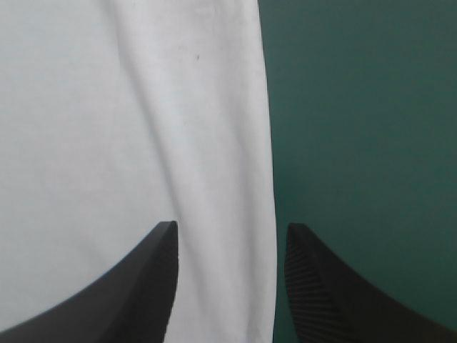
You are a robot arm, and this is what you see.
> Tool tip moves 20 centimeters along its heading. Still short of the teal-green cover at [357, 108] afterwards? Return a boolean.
False
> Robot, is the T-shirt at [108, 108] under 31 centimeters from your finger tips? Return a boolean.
True
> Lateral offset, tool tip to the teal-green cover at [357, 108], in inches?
3.9 inches to the right
